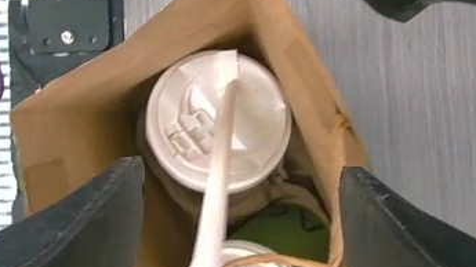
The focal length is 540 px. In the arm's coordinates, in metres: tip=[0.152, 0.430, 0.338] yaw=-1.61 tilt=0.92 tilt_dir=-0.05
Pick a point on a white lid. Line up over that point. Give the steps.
White lid: at (186, 94)
Spot straight below the gripper: (242, 154)
Offset right in the picture ≈ -0.033 m
Offset up in the picture ≈ 0.036 m
Picture right, in the arm's axes = (cos(yaw), sin(yaw)) = (cos(-1.61), sin(-1.61)) = (-0.039, -0.999)
Picture up, in the arm's axes = (-sin(yaw), cos(yaw)) = (0.999, -0.039)
Move = offset right × picture right + offset up × picture up = -0.033 × (-0.039, -0.999) + 0.036 × (0.999, -0.039) = (0.037, 0.032) m
Goal = tip + move = (0.152, 0.430) + (0.037, 0.032) = (0.189, 0.462) m
Distance to move = √(0.037² + 0.032²) = 0.049 m
Lined up before moving (within 0.02 m)? 0.049 ≥ 0.02, so no
